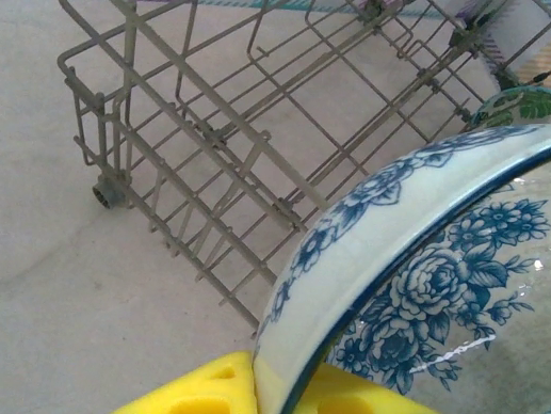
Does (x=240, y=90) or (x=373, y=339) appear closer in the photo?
(x=373, y=339)

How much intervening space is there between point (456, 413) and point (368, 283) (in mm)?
101

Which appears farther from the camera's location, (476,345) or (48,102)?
(48,102)

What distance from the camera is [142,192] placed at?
0.412 m

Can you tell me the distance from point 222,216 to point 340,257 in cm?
36.6

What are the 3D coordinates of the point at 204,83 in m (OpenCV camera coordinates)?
(-0.033, -0.057, 0.194)

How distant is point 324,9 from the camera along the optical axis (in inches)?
24.82

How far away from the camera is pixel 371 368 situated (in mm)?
129

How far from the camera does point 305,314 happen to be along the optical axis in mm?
69

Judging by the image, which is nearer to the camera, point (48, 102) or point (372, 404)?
point (372, 404)

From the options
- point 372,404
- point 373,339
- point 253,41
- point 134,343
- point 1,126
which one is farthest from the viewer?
point 253,41

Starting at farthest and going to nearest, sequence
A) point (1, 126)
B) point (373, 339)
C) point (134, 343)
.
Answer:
point (1, 126)
point (134, 343)
point (373, 339)

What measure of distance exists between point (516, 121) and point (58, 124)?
540 millimetres

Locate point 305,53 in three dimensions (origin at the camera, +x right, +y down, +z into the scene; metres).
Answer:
(0.039, -0.201, 0.556)

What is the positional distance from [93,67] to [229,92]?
15.3 cm

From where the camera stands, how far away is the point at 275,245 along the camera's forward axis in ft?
1.428

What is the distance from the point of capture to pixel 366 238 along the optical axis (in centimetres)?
6.7

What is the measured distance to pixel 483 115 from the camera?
0.524 metres

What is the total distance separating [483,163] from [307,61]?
52.7 centimetres

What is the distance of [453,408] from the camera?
133 mm

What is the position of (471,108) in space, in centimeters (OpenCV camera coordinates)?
(29.0, -14.6, 62.8)

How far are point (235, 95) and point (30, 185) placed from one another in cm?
24.2

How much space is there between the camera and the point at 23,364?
322 mm
